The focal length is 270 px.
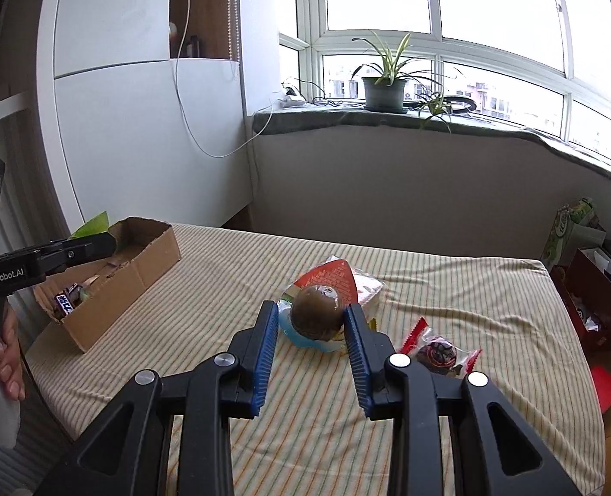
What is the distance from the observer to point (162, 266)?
0.392m

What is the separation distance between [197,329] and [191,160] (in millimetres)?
499

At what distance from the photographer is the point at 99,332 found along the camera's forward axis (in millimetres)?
275

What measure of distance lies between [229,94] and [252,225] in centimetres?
50.9

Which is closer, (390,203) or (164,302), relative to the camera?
(164,302)

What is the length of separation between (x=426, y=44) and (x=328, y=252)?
137.3 centimetres

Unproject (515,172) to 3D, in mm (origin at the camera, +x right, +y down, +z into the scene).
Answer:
(632, -222, 591)

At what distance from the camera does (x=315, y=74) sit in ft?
4.227

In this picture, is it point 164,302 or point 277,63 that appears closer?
point 164,302

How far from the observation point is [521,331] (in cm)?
25.1

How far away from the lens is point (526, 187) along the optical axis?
1.955 feet

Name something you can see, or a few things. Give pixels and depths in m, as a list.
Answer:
- striped cloth [458,298]: 0.321 m
- red lid [338,277]: 0.132 m
- potted plant [382,86]: 0.682 m

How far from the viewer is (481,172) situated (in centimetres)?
63.5

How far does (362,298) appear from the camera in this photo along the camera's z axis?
0.980 ft

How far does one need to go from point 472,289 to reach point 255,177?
79.2 centimetres

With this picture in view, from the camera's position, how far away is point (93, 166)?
0.370 meters

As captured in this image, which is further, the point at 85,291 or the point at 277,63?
the point at 277,63

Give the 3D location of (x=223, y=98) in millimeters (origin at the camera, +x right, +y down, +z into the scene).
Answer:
(-250, -453, 689)
